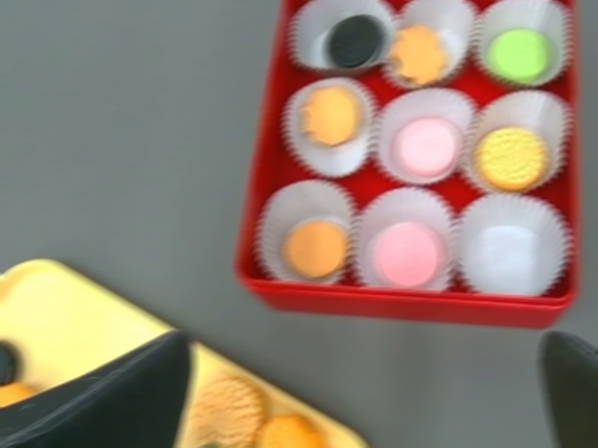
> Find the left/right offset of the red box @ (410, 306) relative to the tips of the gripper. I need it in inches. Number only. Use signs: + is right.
+0.9
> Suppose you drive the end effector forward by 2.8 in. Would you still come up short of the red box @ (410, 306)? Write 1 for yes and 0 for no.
1
